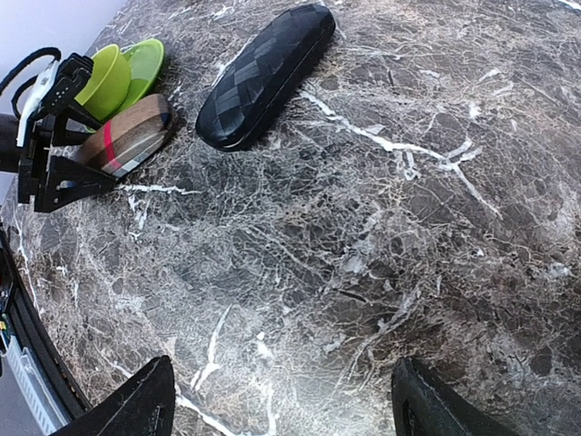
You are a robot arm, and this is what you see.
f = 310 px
### What's nearer the fingertips, the black woven case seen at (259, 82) or the bowl seen at (103, 94)?
(1) the black woven case (2) the bowl
1

